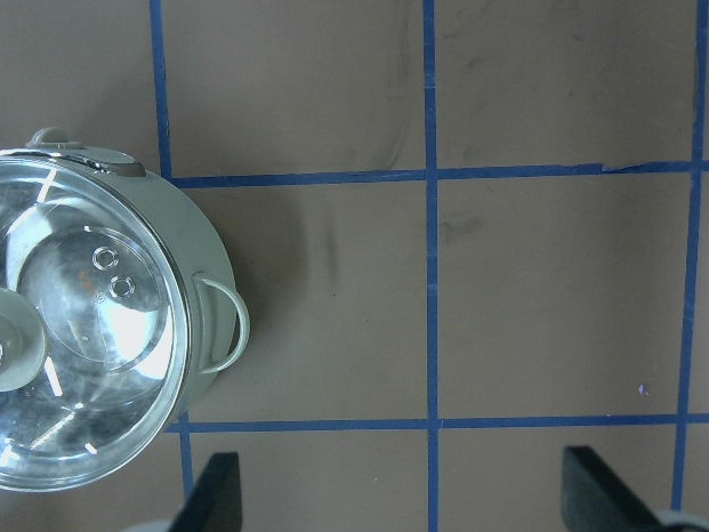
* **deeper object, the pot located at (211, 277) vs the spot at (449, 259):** the spot at (449, 259)
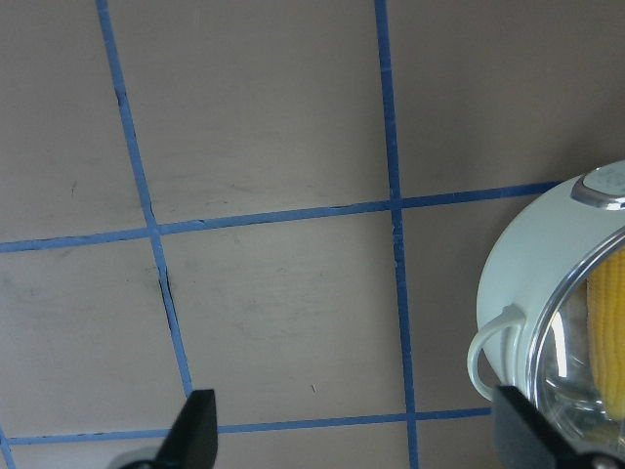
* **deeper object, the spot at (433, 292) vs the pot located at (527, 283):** the spot at (433, 292)
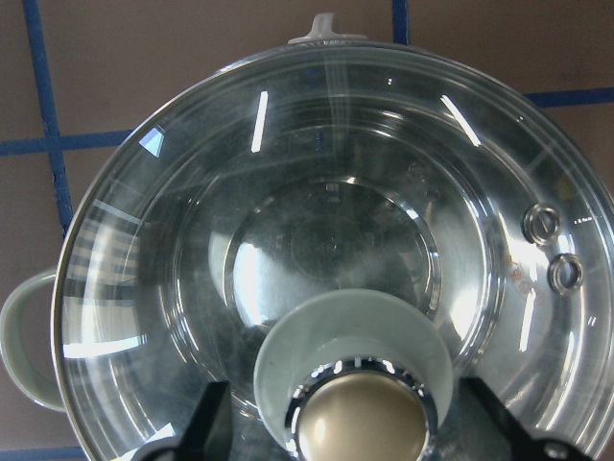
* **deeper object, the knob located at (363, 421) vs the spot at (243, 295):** the spot at (243, 295)
